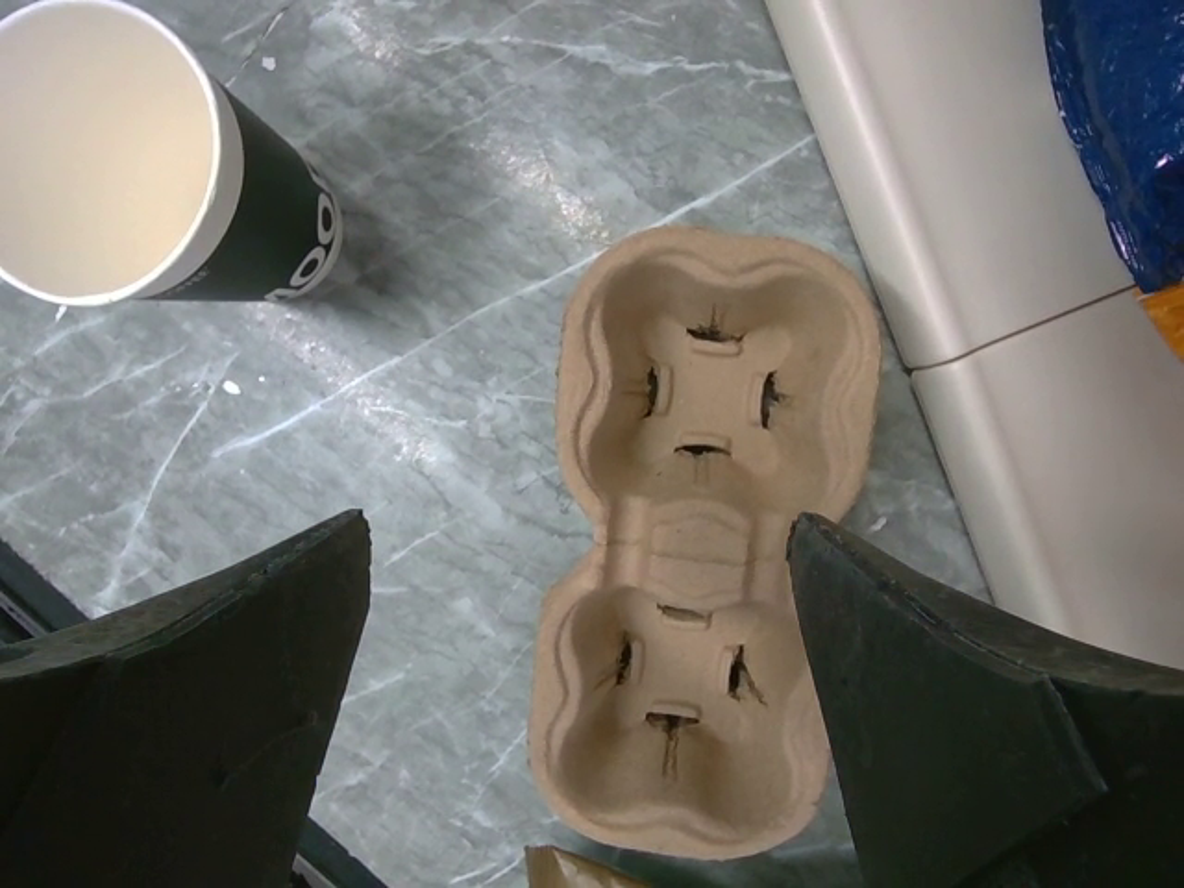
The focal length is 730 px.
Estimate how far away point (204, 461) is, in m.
0.33
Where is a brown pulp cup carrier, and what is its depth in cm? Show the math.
Position in the image: (722, 352)
Edge pixels: (665, 852), (734, 236)
Size in the image = sqrt((734 - 665)^2 + (852 - 236)^2) = 620 px
Real size: about 21.3 cm
Distance from the camera = focal length * real size / size in the image = 730 * 21.3 / 620 = 25.1 cm
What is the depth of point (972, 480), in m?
0.28
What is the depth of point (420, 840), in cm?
33.8
